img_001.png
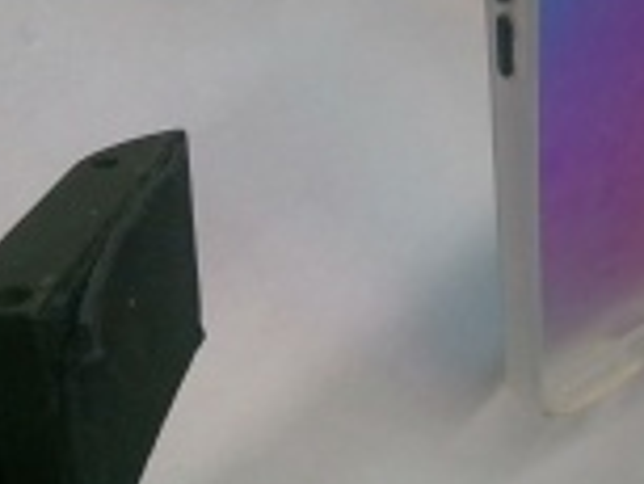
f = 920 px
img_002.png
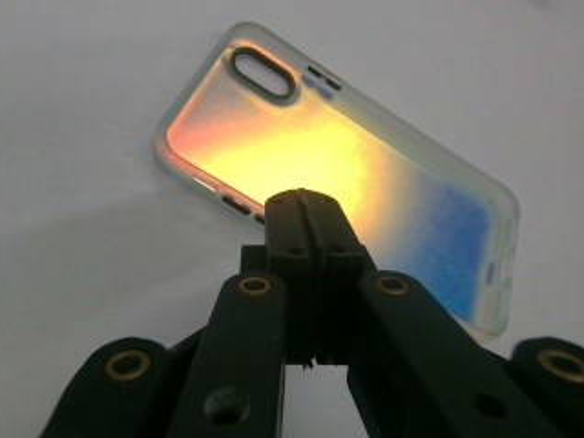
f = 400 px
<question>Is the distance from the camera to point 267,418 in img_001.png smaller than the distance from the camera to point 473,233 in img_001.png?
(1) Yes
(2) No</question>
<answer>(1) Yes</answer>
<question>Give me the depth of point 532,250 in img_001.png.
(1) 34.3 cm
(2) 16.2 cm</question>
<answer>(2) 16.2 cm</answer>
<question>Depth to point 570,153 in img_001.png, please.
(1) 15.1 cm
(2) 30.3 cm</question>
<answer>(1) 15.1 cm</answer>
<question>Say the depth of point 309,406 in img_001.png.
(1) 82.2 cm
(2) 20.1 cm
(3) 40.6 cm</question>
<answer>(2) 20.1 cm</answer>
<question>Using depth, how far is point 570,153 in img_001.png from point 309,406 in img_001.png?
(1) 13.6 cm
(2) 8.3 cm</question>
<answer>(2) 8.3 cm</answer>
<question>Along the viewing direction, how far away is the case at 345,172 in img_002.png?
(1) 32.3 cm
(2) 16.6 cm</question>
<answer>(2) 16.6 cm</answer>
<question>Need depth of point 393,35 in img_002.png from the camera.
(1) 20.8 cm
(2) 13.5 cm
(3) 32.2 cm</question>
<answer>(1) 20.8 cm</answer>
